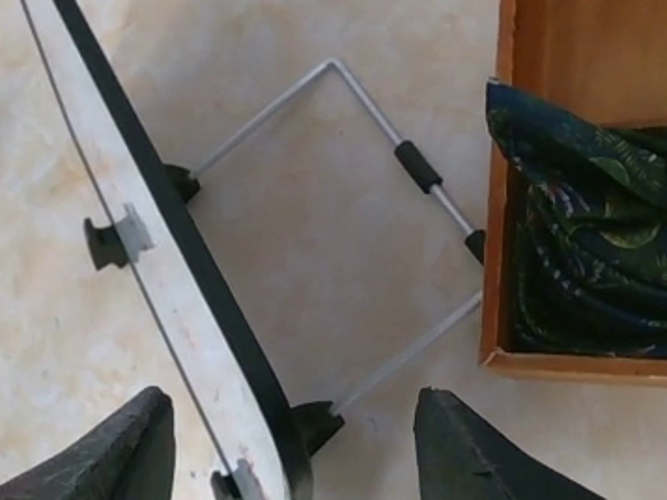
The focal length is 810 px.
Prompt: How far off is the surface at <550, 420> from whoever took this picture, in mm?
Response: 326 mm

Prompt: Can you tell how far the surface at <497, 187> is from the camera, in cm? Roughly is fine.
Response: 31 cm

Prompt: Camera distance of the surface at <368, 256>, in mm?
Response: 380 mm

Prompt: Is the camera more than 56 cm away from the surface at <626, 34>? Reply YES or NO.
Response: NO

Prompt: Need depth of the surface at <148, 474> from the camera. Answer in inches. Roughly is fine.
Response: 5 in

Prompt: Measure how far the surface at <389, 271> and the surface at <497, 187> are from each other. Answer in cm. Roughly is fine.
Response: 8 cm

